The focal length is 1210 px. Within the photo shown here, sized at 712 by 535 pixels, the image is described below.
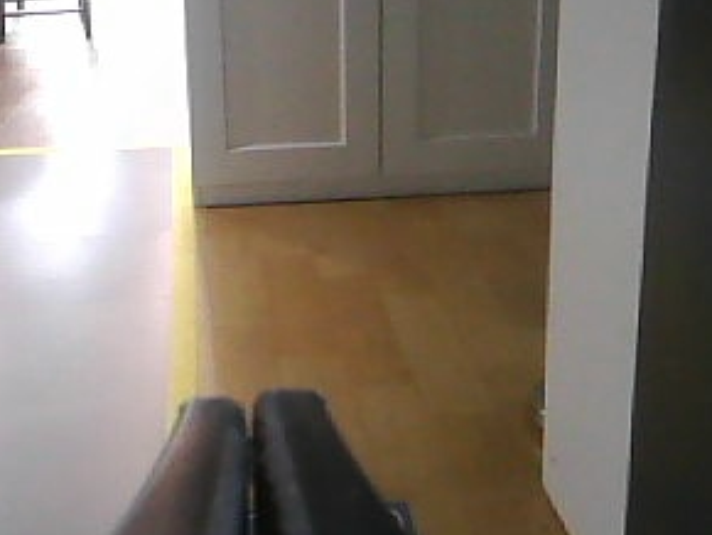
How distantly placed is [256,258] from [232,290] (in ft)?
0.51

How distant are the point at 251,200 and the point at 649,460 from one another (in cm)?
159.7

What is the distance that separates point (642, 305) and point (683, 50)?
275 mm

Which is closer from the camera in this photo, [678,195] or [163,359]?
[678,195]

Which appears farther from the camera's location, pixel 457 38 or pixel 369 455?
pixel 457 38

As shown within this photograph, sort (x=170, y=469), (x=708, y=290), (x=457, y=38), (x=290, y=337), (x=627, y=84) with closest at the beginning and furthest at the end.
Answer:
(x=170, y=469) → (x=708, y=290) → (x=627, y=84) → (x=290, y=337) → (x=457, y=38)

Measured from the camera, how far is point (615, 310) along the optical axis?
4.680 feet

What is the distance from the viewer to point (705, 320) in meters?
1.10

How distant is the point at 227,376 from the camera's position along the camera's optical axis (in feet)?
6.59

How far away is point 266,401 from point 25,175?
302.8 cm

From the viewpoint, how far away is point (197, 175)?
2712mm

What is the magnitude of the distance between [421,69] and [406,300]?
0.64 metres

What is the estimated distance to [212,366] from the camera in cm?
204.5

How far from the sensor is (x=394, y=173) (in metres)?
2.75

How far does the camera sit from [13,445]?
1.83 meters

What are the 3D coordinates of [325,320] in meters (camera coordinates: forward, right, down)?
(2.209, -0.058, 0.096)

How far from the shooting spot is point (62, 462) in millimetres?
1777

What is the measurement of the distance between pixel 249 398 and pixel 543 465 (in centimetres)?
47.6

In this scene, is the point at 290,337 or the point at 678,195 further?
the point at 290,337

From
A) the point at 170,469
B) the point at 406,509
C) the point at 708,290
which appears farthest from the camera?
the point at 406,509

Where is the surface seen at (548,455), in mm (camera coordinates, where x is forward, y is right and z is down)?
(1738, 260, 256)

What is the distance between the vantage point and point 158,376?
2.02 m

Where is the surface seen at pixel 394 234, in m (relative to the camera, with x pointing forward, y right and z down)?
(2.575, 0.077, -0.069)
